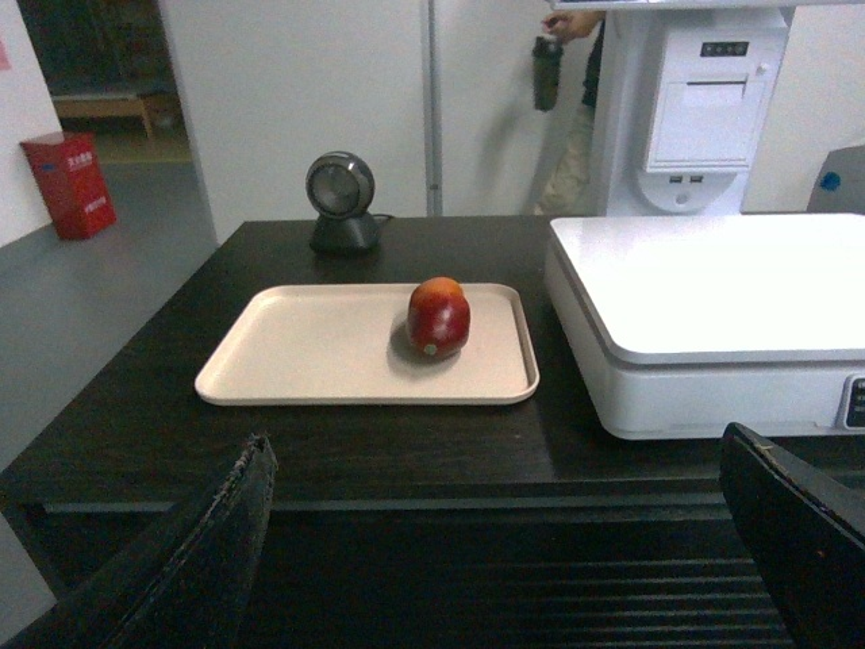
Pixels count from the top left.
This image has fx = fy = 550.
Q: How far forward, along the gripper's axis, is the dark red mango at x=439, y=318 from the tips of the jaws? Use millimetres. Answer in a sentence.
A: Measured along the approach axis, the fingertips are short of the dark red mango at x=439, y=318 by 360 mm.
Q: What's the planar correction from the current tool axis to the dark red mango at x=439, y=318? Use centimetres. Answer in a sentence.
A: Aligning the claw with the dark red mango at x=439, y=318 in the gripper's frame takes 1.3 cm left and 16.8 cm down.
